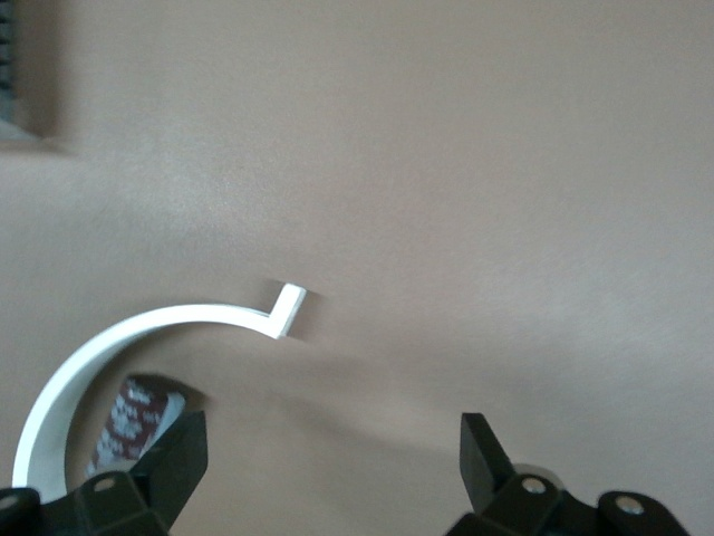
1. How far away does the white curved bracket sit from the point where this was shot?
19.8 centimetres
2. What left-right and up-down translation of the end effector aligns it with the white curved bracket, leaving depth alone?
13.8 centimetres left and 3.1 centimetres down
